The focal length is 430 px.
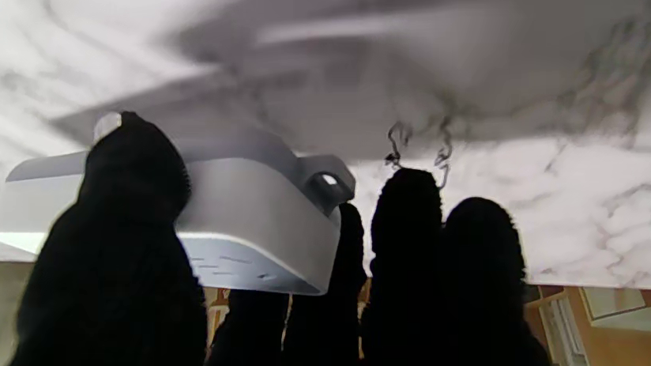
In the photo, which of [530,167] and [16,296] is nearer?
[530,167]

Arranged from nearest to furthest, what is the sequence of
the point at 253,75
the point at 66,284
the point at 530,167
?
the point at 66,284
the point at 253,75
the point at 530,167

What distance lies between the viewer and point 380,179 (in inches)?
7.16

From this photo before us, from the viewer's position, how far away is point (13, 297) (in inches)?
25.12

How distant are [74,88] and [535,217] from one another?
205 millimetres

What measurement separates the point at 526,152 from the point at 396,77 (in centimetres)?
6.4

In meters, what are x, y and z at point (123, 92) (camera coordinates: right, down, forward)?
(-0.061, -0.027, 0.129)

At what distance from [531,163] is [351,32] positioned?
0.309ft

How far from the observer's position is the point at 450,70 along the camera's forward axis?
11.5cm

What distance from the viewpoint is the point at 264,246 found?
93mm

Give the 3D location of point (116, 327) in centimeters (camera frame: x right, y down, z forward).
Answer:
(-2.9, 2.0, 5.7)

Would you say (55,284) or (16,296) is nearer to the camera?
(55,284)

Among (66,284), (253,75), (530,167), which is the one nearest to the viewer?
(66,284)

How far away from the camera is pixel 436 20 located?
0.10 m

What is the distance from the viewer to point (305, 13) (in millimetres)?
98

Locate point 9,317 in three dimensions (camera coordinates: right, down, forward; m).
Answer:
(-0.488, 0.207, 0.618)

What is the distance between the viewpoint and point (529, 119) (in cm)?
13.5

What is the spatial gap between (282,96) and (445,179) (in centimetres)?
8.3

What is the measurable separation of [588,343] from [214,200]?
70.7cm

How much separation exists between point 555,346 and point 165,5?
2.256ft

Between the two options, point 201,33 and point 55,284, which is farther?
point 201,33

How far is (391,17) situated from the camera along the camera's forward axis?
99mm

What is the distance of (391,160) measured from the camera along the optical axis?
0.16 meters
